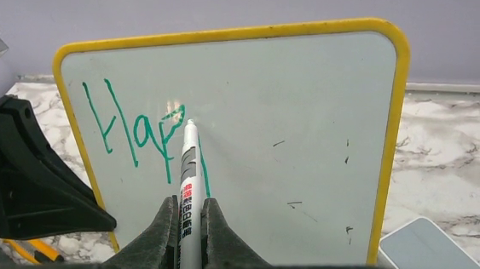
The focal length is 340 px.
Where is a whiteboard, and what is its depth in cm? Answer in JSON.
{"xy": [293, 105], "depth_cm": 19.0}
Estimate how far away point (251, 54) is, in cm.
18.3
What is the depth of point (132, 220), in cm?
27.2
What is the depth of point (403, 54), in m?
0.16
